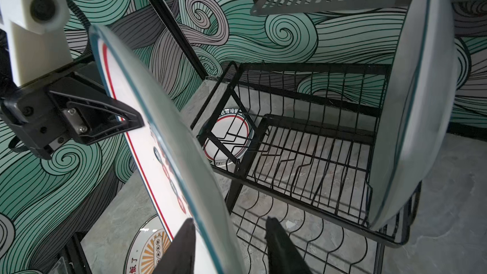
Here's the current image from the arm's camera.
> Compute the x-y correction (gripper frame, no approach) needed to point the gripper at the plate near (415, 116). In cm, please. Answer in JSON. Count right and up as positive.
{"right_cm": 10.0, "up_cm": 4.3}
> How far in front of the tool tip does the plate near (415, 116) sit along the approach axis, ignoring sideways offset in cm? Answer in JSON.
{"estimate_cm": 3.2}
